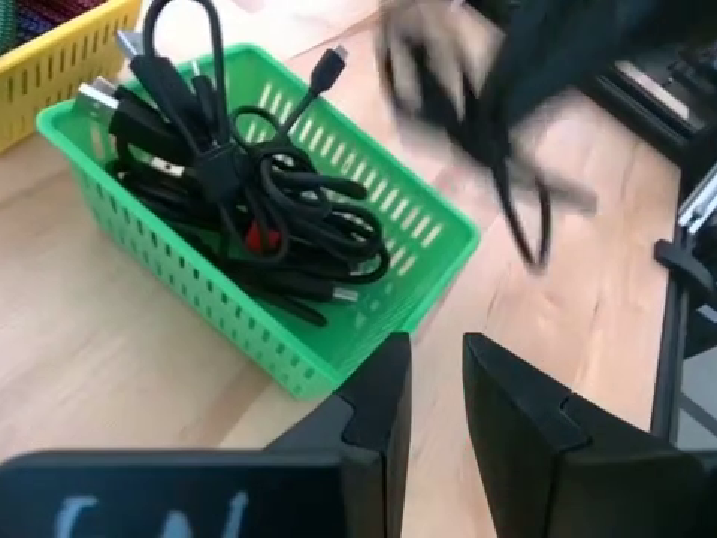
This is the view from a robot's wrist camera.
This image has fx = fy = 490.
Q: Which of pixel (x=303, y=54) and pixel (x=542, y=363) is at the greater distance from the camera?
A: Pixel (x=303, y=54).
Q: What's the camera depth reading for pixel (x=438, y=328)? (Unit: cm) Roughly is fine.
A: Roughly 27cm.
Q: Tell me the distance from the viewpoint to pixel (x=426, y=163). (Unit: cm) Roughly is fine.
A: Roughly 35cm.
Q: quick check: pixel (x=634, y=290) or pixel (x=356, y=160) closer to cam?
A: Pixel (x=356, y=160).
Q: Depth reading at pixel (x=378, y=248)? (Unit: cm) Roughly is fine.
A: Roughly 23cm.
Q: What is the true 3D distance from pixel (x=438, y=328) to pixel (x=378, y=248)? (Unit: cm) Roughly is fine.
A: Roughly 7cm.
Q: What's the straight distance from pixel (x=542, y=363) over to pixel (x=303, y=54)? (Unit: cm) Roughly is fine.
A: Roughly 28cm.
